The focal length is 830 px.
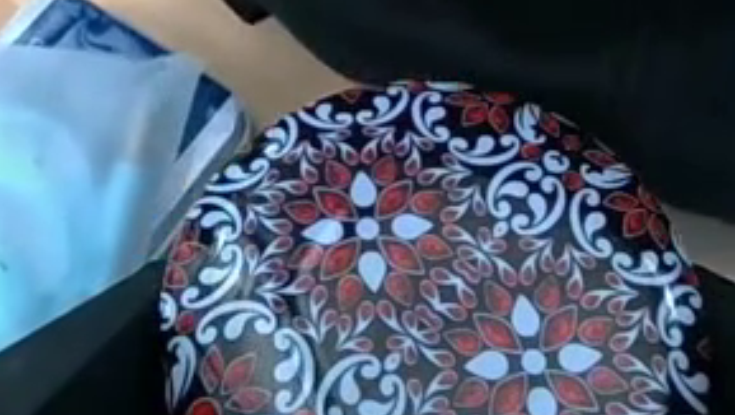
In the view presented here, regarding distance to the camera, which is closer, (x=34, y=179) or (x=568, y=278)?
(x=568, y=278)

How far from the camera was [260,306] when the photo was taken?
8.8 cm

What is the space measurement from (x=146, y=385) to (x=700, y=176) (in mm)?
86

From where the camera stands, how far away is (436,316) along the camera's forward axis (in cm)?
8.8

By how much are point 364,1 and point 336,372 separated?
6.1 cm

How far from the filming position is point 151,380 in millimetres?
89

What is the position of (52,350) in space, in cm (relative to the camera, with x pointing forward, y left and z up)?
(7.7, 2.9, -1.3)

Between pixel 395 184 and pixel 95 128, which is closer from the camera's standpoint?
pixel 395 184

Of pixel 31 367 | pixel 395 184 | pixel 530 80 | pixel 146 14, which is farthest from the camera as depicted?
pixel 146 14

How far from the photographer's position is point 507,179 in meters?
0.10

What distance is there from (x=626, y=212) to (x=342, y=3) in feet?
0.18

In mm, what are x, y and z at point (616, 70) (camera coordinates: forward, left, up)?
(119, -36, 20)

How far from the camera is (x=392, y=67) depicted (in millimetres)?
128

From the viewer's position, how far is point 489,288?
9.0 cm

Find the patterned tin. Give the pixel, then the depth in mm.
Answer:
(431, 339), 87 mm

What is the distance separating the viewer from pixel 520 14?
120mm

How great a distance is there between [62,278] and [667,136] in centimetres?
9.4

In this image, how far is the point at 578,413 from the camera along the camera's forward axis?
0.09 metres
